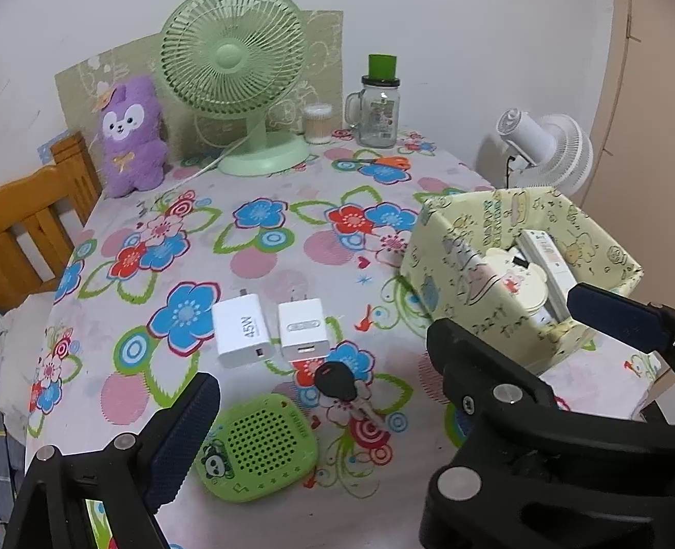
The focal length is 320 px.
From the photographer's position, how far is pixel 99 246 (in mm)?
379

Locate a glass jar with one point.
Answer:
(378,111)

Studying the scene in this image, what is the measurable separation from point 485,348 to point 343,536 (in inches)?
6.90

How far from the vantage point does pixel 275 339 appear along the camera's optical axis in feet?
0.897

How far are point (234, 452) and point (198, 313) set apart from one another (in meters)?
0.150

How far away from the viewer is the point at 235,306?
26.9cm

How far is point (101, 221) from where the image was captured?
1.415 ft

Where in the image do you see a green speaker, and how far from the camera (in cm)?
(257, 447), 19.6 cm

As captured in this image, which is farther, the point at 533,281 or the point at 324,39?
the point at 324,39

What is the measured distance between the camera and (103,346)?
0.260 m

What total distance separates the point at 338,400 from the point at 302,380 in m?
0.034

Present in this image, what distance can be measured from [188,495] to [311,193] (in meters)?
0.404

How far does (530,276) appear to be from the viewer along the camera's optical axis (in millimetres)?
263

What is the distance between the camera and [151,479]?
5.8 cm

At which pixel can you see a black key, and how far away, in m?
(337, 379), 0.243 m

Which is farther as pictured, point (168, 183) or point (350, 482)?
point (168, 183)

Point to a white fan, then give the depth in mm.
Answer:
(552, 152), 654 mm

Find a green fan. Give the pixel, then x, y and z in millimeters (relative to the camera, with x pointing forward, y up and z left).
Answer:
(234,80), at (354, 265, 138)

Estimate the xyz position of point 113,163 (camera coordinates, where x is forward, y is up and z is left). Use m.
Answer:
(0.440, 0.207, 0.401)

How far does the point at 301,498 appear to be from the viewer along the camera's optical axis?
0.177m

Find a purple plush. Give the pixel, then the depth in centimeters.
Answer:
[131, 136], 43.0 centimeters

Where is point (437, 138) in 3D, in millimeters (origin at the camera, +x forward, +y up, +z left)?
(771, 372, -271)

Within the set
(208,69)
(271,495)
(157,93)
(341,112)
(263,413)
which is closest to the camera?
(271,495)
